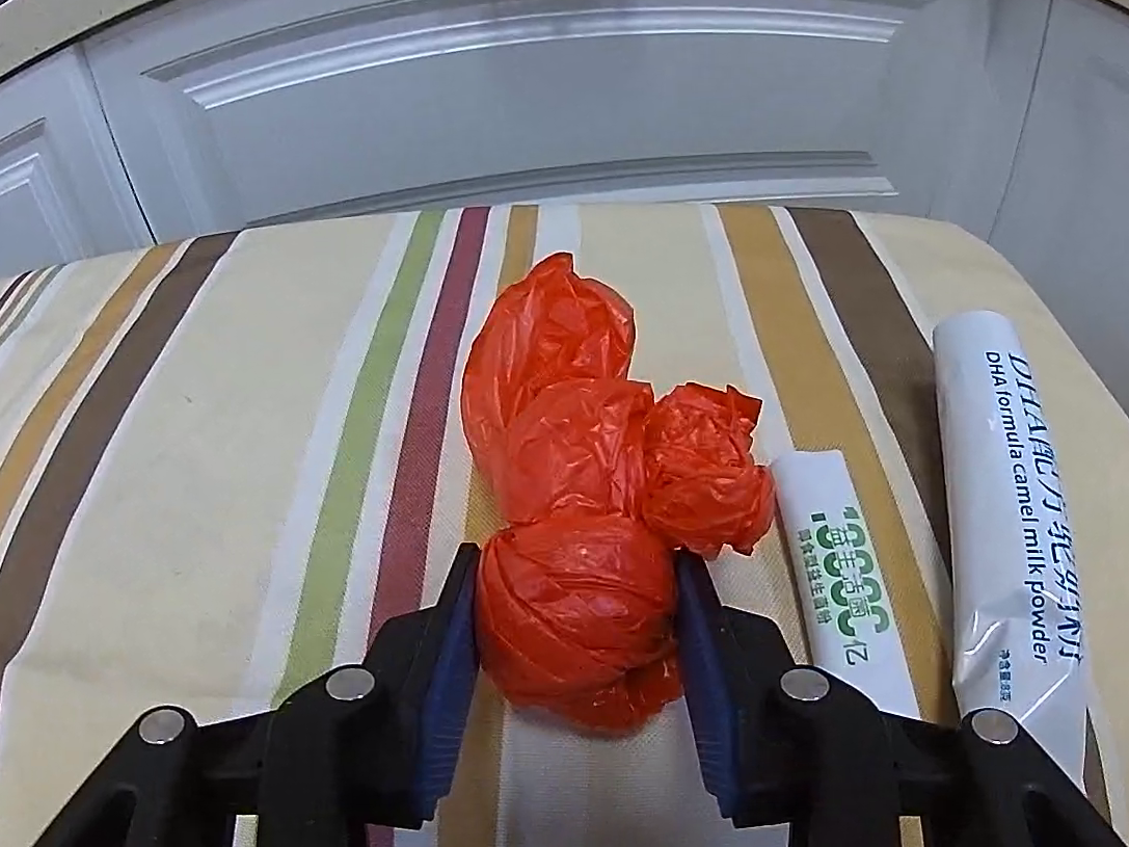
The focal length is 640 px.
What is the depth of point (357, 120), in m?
0.44
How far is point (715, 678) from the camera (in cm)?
8.1
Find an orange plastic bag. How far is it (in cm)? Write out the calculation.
Pixel: (568, 464)
Opposite edges: (499, 456), (643, 443)
Size in pixels = √((643 − 499)² + (456 − 443)²) = 145 px
Physical size ≈ 2.7 cm
Depth = focal length × physical size ÷ size in pixels = 640 × 2.7 ÷ 145 = 11.9 cm
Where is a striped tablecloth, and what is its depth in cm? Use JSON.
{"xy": [111, 464], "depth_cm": 17.3}
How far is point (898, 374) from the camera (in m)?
0.18
